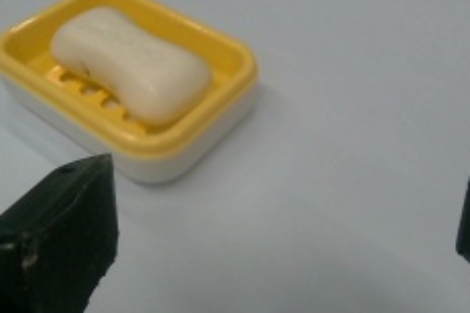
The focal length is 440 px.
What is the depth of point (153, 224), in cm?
21.4
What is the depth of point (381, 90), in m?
0.28
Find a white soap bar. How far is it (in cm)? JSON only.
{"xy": [153, 74], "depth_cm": 22.0}
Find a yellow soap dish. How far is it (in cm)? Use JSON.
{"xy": [155, 151], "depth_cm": 19.9}
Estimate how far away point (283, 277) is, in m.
0.20
